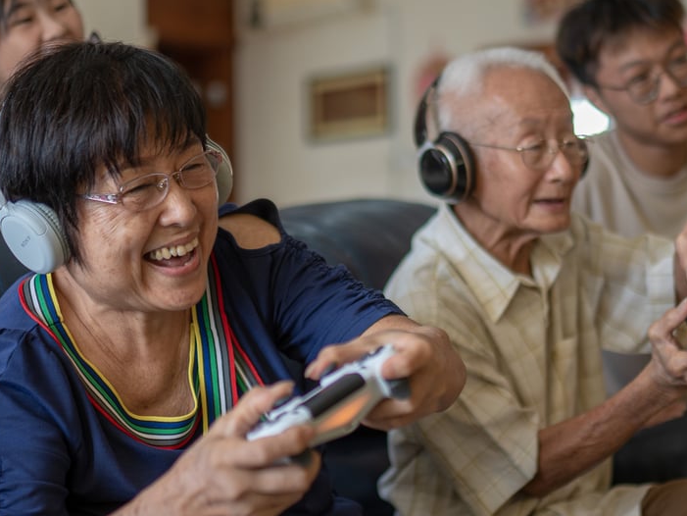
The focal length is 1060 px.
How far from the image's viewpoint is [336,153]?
7573 mm

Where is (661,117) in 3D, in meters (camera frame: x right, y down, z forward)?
(0.63, -0.28, 2.06)

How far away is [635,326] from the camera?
1.75 metres

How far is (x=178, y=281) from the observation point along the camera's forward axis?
1137 millimetres

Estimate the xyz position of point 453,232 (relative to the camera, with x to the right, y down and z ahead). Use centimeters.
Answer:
(17, -4, 164)

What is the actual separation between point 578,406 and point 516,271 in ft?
0.78

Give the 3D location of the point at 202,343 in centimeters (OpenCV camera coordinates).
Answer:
(-16, 10, 122)

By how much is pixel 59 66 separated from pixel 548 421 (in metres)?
0.88

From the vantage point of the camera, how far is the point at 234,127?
8.31 metres

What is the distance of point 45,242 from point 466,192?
0.73 meters

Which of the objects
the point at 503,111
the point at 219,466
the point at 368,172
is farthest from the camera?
the point at 368,172

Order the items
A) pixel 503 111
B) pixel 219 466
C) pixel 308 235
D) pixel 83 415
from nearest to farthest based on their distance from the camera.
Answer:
pixel 219 466 → pixel 83 415 → pixel 503 111 → pixel 308 235

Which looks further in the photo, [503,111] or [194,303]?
[503,111]

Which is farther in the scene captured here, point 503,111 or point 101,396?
point 503,111

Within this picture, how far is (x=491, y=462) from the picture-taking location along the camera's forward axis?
4.80ft

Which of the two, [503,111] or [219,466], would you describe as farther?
[503,111]

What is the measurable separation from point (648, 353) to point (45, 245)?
112cm

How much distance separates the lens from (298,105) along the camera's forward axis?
7.91 m

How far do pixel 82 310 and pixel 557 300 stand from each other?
31.0 inches

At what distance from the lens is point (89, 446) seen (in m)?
1.11

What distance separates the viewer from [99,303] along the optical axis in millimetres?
1178

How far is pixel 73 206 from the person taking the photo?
1.12m

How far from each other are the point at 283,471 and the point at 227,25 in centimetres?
753
